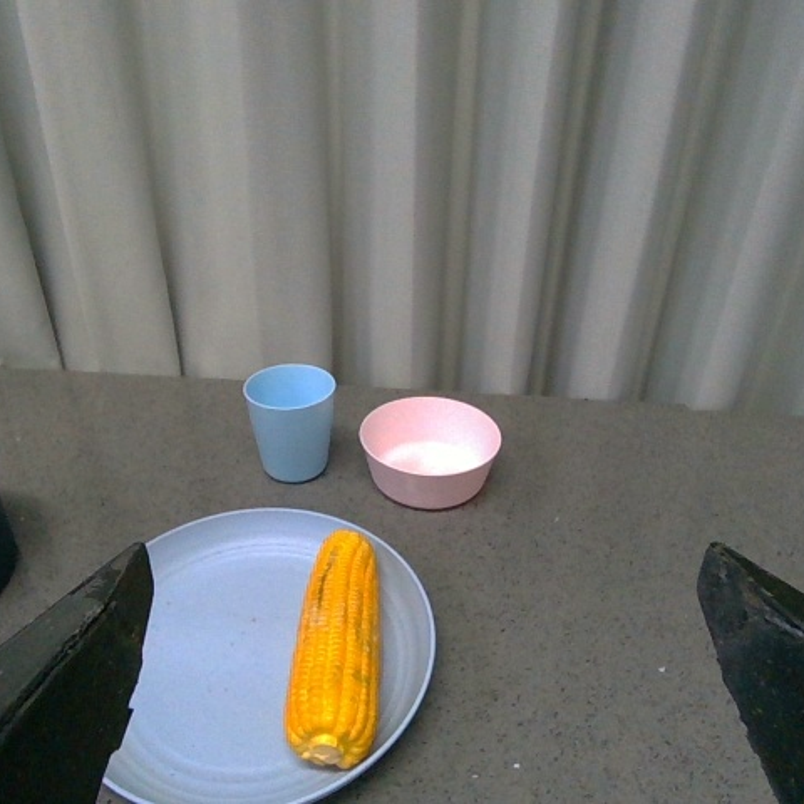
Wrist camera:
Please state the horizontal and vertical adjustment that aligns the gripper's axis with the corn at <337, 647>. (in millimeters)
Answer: Left: 20 mm, down: 228 mm
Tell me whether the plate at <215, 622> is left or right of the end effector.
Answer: Left
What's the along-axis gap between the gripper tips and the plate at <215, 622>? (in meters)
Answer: Approx. 0.232 m
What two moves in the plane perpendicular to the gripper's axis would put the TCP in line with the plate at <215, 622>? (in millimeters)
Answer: Left: 102 mm, down: 269 mm
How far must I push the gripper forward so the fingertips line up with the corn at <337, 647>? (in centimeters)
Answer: Approx. 17.7 cm
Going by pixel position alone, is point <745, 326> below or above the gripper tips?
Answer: Above
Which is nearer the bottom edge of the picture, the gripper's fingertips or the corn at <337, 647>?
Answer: The corn at <337, 647>
